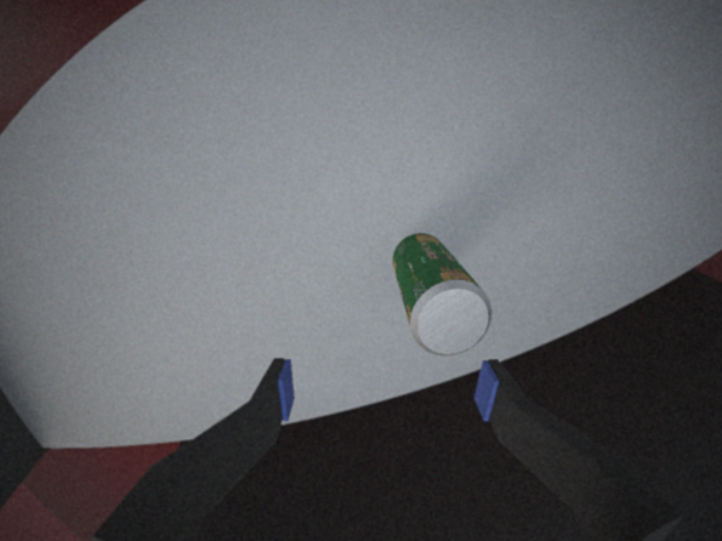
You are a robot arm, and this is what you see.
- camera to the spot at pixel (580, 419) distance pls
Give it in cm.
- 58.5 centimeters.
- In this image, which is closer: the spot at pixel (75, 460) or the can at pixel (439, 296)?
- The can at pixel (439, 296).
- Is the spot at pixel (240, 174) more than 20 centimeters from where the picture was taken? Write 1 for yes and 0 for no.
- 1
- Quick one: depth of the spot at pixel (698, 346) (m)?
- 0.547 meters.
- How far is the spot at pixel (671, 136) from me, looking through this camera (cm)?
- 27.9 centimeters.
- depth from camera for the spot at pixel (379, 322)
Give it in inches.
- 13.9 inches.
